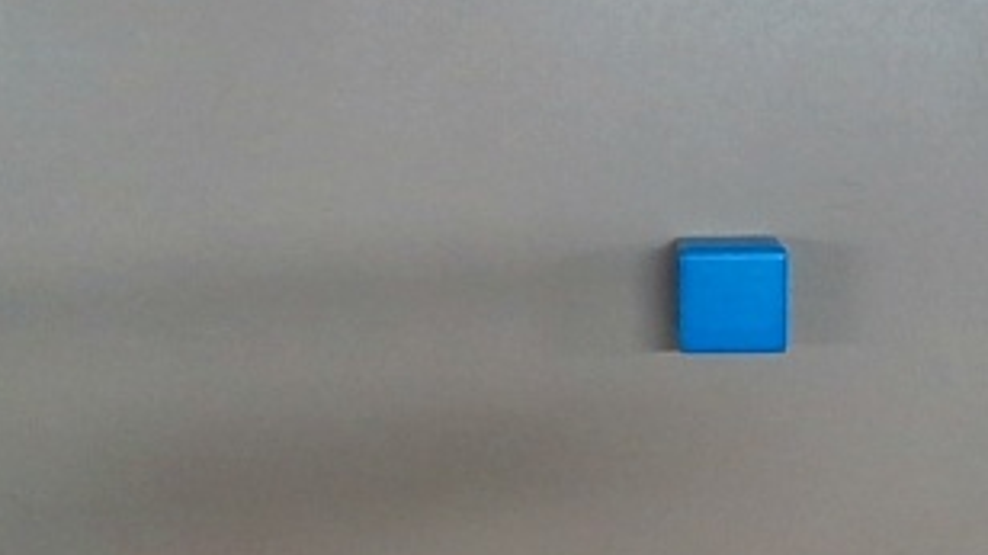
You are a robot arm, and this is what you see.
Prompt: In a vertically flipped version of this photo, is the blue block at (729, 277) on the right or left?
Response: right

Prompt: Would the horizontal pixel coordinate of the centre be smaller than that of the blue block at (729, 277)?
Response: yes

